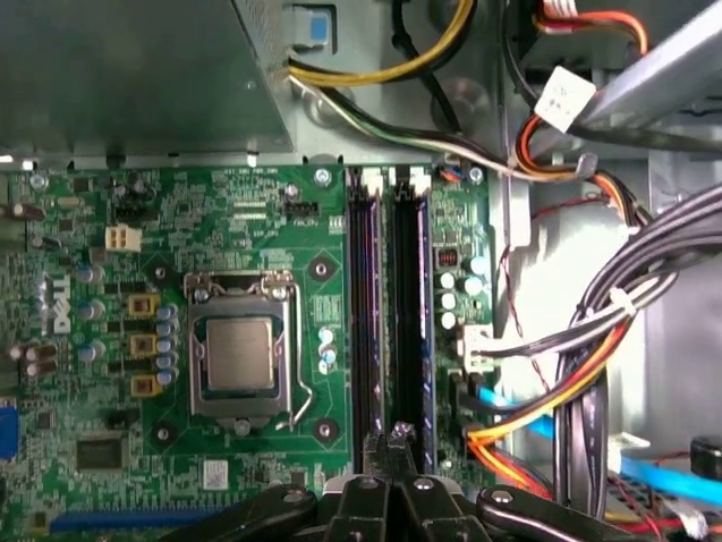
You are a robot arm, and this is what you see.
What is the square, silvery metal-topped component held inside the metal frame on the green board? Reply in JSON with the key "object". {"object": "processor (CPU)"}
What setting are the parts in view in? They are inside an open metal computer case.
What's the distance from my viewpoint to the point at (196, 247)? 0.210m
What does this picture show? A robot gripper is held over the inside of an open desktop computer, with a green motherboard, a processor in its socket, memory modules and bundles of coloured cables.
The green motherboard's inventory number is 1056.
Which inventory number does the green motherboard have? Number 1056
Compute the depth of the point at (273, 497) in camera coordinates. 0.099m
